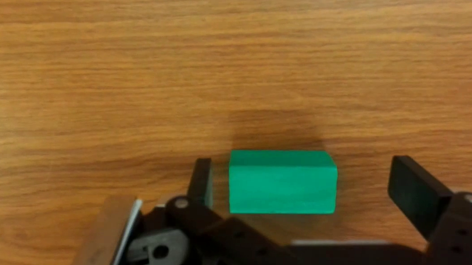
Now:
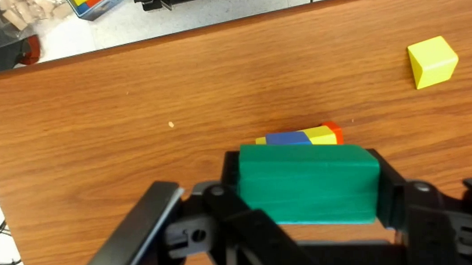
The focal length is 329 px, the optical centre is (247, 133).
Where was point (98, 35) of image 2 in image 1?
out of view
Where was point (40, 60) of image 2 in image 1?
out of view
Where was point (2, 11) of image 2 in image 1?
out of view
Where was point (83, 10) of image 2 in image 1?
out of view
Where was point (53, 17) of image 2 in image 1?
out of view
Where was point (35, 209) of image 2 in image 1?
out of view
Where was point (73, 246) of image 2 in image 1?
out of view
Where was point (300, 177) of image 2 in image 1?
moved
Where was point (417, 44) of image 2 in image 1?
out of view
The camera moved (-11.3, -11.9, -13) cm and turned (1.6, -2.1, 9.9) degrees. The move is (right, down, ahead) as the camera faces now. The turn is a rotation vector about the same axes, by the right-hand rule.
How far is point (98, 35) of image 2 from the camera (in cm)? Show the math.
Match in image 1: out of view, so can't triangulate
Estimated depth: about 109.2 cm
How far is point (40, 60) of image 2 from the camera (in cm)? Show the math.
Match in image 1: out of view, so can't triangulate
Estimated depth: about 109.6 cm
